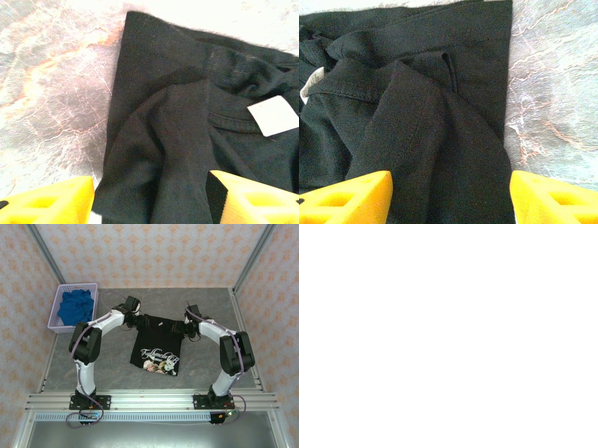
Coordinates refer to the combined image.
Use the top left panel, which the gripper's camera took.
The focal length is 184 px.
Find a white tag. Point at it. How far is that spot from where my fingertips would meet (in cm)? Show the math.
Where the fingertips would meet: pixel (149, 180), depth ~ 9.4 cm
White tag: pixel (273, 115), depth ~ 14.1 cm
Ahead = object depth - fingertip depth = 14.1 - 9.4 = 4.7 cm
Right of the fingertips ~ 9.7 cm
Down from the fingertips ~ -3.2 cm
Distance = sqrt(ahead**2 + right**2 + down**2) = sqrt(4.7**2 + 9.7**2 + (-3.2)**2) = 11.2 cm
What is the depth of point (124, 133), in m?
0.128
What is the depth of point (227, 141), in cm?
14.6
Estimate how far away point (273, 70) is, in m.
0.147
